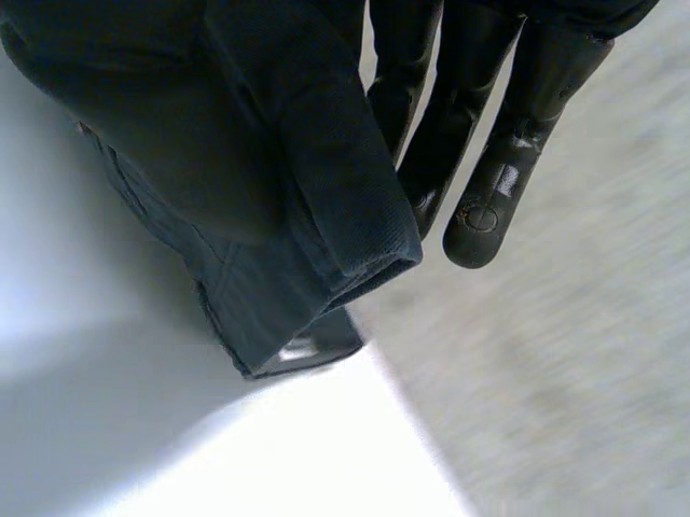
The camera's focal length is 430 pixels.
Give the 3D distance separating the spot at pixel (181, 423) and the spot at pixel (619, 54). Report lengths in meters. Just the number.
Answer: 0.548
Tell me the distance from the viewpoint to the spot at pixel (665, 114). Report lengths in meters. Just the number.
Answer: 0.442
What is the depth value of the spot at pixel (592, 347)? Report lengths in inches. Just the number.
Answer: 18.4
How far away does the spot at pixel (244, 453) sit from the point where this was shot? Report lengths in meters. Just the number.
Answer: 0.275
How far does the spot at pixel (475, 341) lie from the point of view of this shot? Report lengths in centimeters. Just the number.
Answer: 51.4
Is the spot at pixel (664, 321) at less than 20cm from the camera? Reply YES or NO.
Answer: NO
